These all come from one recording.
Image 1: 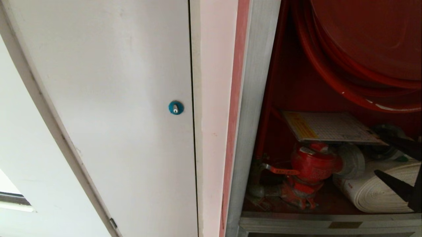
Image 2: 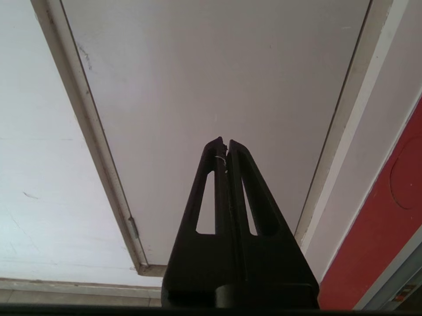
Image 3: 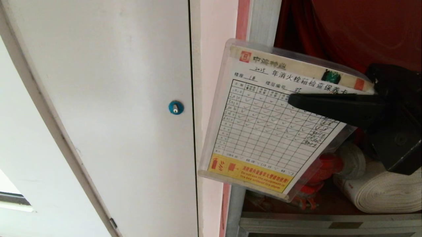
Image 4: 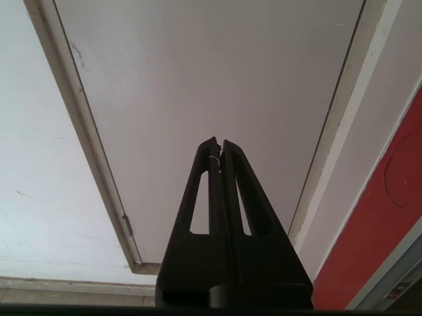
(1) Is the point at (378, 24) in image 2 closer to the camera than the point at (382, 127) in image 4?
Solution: yes
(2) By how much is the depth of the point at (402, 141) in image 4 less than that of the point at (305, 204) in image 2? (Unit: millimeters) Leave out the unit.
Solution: 231
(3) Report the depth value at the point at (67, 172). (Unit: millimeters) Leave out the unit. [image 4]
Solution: 693
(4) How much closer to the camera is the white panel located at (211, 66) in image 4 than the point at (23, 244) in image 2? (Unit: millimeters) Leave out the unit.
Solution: 421
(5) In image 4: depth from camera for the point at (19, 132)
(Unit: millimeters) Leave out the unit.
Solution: 610
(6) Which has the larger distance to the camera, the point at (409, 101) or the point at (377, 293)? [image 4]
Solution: point at (377, 293)
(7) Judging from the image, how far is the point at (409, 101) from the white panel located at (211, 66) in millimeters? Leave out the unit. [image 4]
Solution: 365
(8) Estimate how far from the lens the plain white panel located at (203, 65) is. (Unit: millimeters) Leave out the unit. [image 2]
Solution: 533
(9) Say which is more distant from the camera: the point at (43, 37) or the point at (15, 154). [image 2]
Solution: point at (15, 154)
